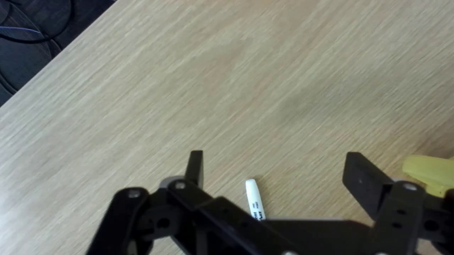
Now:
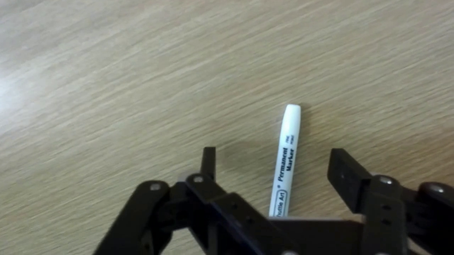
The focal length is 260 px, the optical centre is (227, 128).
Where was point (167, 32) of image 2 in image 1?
[148, 161]
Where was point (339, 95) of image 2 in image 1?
[278, 161]
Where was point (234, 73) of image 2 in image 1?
hidden
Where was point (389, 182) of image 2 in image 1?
on the gripper
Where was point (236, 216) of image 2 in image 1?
on the gripper
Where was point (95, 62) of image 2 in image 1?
[105, 197]
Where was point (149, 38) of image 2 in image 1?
[137, 169]
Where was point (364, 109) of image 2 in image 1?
[300, 165]
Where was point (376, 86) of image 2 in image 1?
[301, 147]
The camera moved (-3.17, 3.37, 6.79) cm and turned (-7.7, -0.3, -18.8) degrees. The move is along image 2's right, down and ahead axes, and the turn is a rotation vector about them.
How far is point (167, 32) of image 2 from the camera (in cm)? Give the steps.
Match in image 1: (148, 161)
Lens distortion: small
With the camera's turn undone = (148, 161) rotated by (7.7, 0.3, 18.8) degrees = (149, 100)
Shift in y = 100 - 32 = 68 px
Pixels from centre = 100 - 128 = -28 px
Depth = (focal length · move down - pixels from centre · move ahead) / shift = (260 · 3.37 - (-28) · 6.79) / 68 = (876.2 - (-190.12)) / 68 = 1066.32 / 68 = 15.7 cm
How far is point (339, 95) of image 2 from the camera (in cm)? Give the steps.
Match in image 1: (278, 161)
Lens distortion: small
With the camera's turn undone = (278, 161) rotated by (7.7, 0.3, 18.8) degrees = (271, 141)
Shift in x = 271 - 339 = -68 px
Pixels from centre = 271 - 227 = 44 px
Depth = (focal length · move right - pixels from centre · move ahead) / shift = (260 · (-3.17) - 44 · 6.79) / (-68) = (-824.2 - 298.76) / (-68) = -1122.96 / (-68) = 16.5 cm
